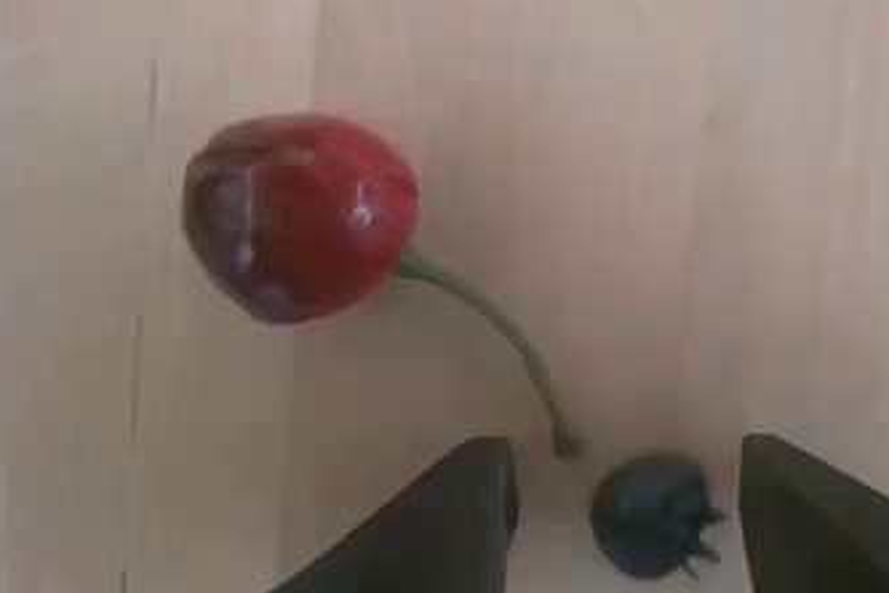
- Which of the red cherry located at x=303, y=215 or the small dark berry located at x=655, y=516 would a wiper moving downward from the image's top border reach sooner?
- The red cherry
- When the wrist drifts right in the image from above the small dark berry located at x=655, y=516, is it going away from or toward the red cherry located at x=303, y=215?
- Away from
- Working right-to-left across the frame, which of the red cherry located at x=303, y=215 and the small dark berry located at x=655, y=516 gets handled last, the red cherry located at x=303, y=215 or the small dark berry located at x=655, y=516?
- The red cherry
